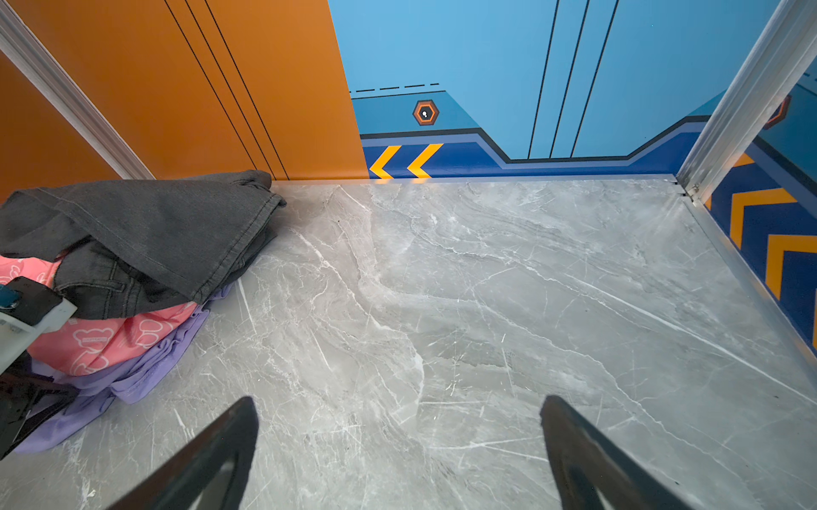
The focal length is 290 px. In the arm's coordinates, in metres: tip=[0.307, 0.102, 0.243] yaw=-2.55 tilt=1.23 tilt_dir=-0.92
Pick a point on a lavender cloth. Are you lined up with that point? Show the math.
Lavender cloth: pixel (145, 375)
Spot straight below the gripper: (437, 491)
Offset right in the picture ≈ -0.361 m
Offset up in the picture ≈ 0.116 m
Picture right, in the arm's axes = (cos(yaw), sin(yaw)) = (cos(-2.55), sin(-2.55)) = (-0.830, -0.558)
Picture up, in the arm's axes = (-sin(yaw), cos(yaw)) = (0.558, -0.830)
Move = offset right × picture right + offset up × picture up = -0.361 × (-0.830, -0.558) + 0.116 × (0.558, -0.830) = (0.364, 0.105) m
Target = tip + move = (0.307, 0.102) + (0.364, 0.105) = (0.671, 0.207) m
Length of the move = √(0.364² + 0.105²) = 0.379 m
Lined up (within 0.02 m)? 0.379 ≥ 0.02, so no
